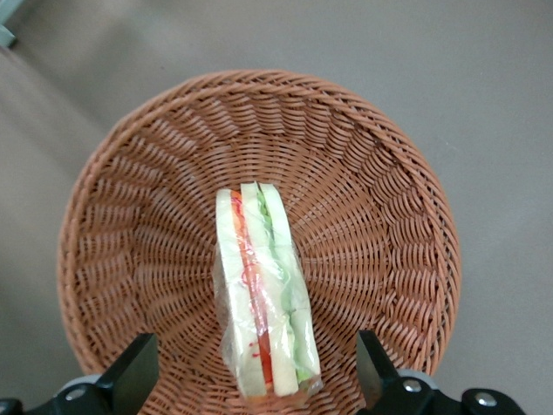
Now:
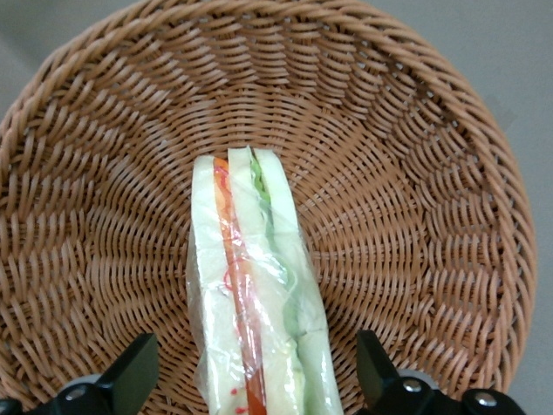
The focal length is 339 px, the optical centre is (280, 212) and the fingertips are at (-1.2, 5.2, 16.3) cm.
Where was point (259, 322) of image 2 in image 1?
[265, 303]
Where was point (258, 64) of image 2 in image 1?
[262, 120]
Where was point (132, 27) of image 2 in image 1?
[174, 103]
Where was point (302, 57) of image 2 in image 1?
[293, 117]
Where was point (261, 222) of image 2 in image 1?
[265, 238]
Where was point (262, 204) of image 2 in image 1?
[266, 225]
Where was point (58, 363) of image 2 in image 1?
[118, 342]
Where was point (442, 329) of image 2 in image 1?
[401, 314]
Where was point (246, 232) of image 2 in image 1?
[255, 245]
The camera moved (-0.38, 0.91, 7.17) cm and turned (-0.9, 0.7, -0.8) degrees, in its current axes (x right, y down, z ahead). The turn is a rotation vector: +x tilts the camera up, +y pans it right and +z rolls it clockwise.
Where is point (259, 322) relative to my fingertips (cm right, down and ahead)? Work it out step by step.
In image 1: (265, 303)
Lens distortion: small
Corrected for the turn = (265, 303) rotated by (0.9, -0.7, 0.8) degrees = (260, 297)
Parallax in y = 297 - 322 = -25 px
Pixels from centre = 297 - 212 = 85 px
Depth = (focal length × move down - pixels from centre × move ahead) / parallax = (339 × 0.91 - 85 × 7.17) / (-25) = (308.49 - 609.45) / (-25) = -300.96 / (-25) = 12.0 cm
Right of the camera = (x - centre x) × depth / focal length = (259 - 280) × 12.0 / 339 = -0.7 cm
Down from the camera = (y - centre y) × depth / focal length = (322 - 212) × 12.0 / 339 = 3.9 cm
From the fingertips = (right, down, depth) - fingertips = (-0.7, 3.9, 12.0) - (-1.2, 5.2, 16.3) = (0.5, -1.3, -4.3) cm
Is that point where the fingertips would close? no
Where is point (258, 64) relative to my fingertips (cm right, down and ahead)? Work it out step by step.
In image 1: (262, 120)
Lens distortion: small
Corrected for the turn = (262, 120) rotated by (0.9, -0.7, 0.8) degrees = (259, 114)
Parallax in y = 114 - 64 = 50 px
Pixels from centre = 114 - 212 = -98 px
Depth = (focal length × move down - pixels from centre × move ahead) / parallax = (339 × 0.91 - (-98) × 7.17) / 50 = (308.49 - (-702.66)) / 50 = 1011.15 / 50 = 20.2 cm
Right of the camera = (x - centre x) × depth / focal length = (258 - 280) × 20.2 / 339 = -1.3 cm
Down from the camera = (y - centre y) × depth / focal length = (64 - 212) × 20.2 / 339 = -8.8 cm
From the fingertips = (right, down, depth) - fingertips = (-1.3, -8.8, 20.2) - (-1.2, 5.2, 16.3) = (-0.1, -14.0, 3.9) cm
Is that point where the fingertips would close? no
